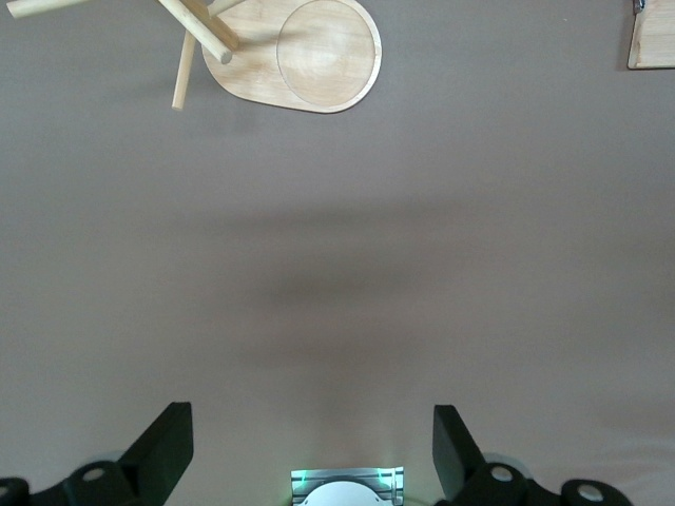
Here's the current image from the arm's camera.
between the surface at (84, 429) and the surface at (385, 22) which is further from camera
Return JSON.
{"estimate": "surface at (84, 429)"}
between the surface at (548, 151) and the surface at (37, 409) which is further from camera
Return JSON.
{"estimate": "surface at (37, 409)"}
between the surface at (158, 217) and the surface at (410, 431) which is further from camera
Return JSON.
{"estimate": "surface at (410, 431)"}
I'd like the distance from the camera to the surface at (575, 277). (Unit: meters) Return JSON.
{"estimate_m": 0.596}
Any idea how far the surface at (548, 151) is from the surface at (385, 22), in meters? Return JSON.
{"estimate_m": 0.269}
What distance separates the surface at (84, 429) from the surface at (575, 277), in meters? Return JSON.
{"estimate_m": 0.813}
I'm wondering how far the surface at (158, 217) is from the surface at (37, 409). (Unit: meters) Return JSON.
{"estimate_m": 0.399}
